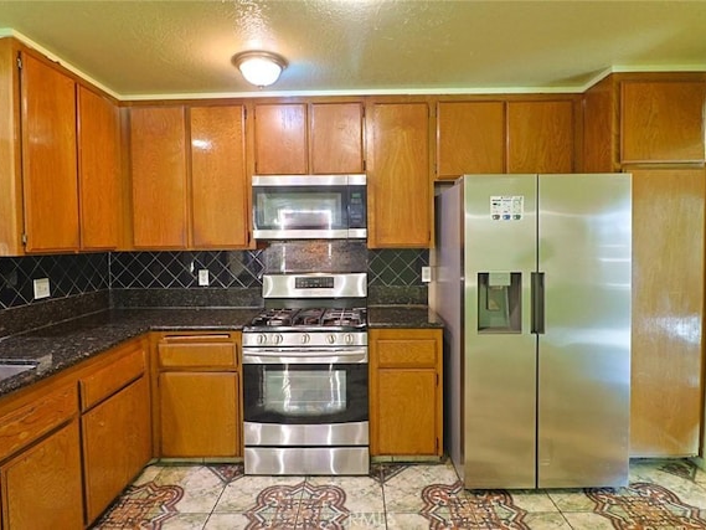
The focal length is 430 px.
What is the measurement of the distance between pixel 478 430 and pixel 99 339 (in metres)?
2.01

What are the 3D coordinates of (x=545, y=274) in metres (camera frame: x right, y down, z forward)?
(1.00, 0.05, 2.26)

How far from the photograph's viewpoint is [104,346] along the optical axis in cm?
208

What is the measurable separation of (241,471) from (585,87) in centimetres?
316

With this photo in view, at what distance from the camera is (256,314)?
290 cm

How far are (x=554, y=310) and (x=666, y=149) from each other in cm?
115

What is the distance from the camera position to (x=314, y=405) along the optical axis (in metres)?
2.55

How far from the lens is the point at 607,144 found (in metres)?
2.49

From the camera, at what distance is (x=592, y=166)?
265 cm

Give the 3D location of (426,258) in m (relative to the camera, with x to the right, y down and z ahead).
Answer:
(0.52, -0.04, 3.11)

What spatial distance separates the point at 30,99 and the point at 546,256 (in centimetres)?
261

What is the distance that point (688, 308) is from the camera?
250 cm

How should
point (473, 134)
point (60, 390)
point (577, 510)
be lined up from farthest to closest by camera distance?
point (473, 134) → point (577, 510) → point (60, 390)

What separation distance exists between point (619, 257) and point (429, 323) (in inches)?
41.5

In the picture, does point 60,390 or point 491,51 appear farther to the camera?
point 491,51

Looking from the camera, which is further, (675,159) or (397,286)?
(397,286)

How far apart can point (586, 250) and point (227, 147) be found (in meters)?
2.21

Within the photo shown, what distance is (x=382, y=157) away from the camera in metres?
2.82

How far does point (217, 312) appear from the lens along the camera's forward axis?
3.01 metres

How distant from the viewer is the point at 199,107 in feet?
9.28

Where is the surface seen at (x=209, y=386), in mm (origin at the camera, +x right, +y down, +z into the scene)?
(-853, 721, 2575)

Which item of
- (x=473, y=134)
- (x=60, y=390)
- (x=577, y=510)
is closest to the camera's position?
(x=60, y=390)

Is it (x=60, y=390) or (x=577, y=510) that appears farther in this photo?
(x=577, y=510)
